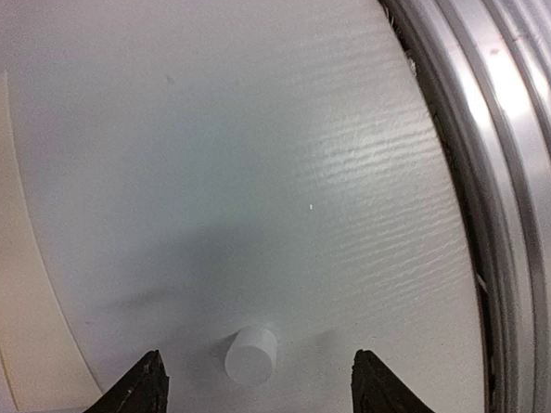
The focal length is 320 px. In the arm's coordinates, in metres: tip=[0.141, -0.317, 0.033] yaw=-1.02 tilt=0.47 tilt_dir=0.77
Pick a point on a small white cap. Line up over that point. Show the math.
Small white cap: at (250, 353)
Where the gripper would land: (268, 342)
Offset right in the picture ≈ -0.007 m
Offset up in the picture ≈ -0.003 m
Picture right, in the arm's axes = (cos(yaw), sin(yaw)) = (cos(-1.02), sin(-1.02)) = (0.523, -0.852)
Picture up, in the arm's axes = (-sin(yaw), cos(yaw)) = (0.852, 0.523)
Move = offset right × picture right + offset up × picture up = -0.007 × (0.523, -0.852) + (-0.003) × (0.852, 0.523) = (-0.006, 0.004) m
New position = tip + move = (0.141, -0.317) + (-0.006, 0.004) = (0.135, -0.313) m
Length of the move = √((-0.006)² + 0.004²) = 0.007 m
Lined up already (within 0.02 m)? 0.007 < 0.02, so yes
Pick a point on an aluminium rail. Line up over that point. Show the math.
Aluminium rail: at (512, 174)
Where the gripper would land: (268, 342)
Offset right in the picture ≈ 0.106 m
Offset up in the picture ≈ 0.068 m
Picture right, in the arm's axes = (cos(yaw), sin(yaw)) = (cos(-1.02), sin(-1.02)) = (0.523, -0.852)
Picture up, in the arm's axes = (-sin(yaw), cos(yaw)) = (0.852, 0.523)
Move = offset right × picture right + offset up × picture up = 0.106 × (0.523, -0.852) + 0.068 × (0.852, 0.523) = (0.113, -0.055) m
New position = tip + move = (0.141, -0.317) + (0.113, -0.055) = (0.254, -0.372) m
Length of the move = √(0.113² + (-0.055)²) = 0.126 m
Lined up already (within 0.02 m)? 0.126 ≥ 0.02, so no
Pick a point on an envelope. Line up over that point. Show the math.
Envelope: at (16, 295)
Where the gripper would land: (268, 342)
Offset right in the picture ≈ -0.145 m
Offset up in the picture ≈ 0.002 m
Picture right, in the arm's axes = (cos(yaw), sin(yaw)) = (cos(-1.02), sin(-1.02)) = (0.523, -0.852)
Picture up, in the arm's axes = (-sin(yaw), cos(yaw)) = (0.852, 0.523)
Move = offset right × picture right + offset up × picture up = -0.145 × (0.523, -0.852) + 0.002 × (0.852, 0.523) = (-0.074, 0.125) m
New position = tip + move = (0.141, -0.317) + (-0.074, 0.125) = (0.067, -0.192) m
Length of the move = √((-0.074)² + 0.125²) = 0.145 m
Lined up already (within 0.02 m)? 0.145 ≥ 0.02, so no
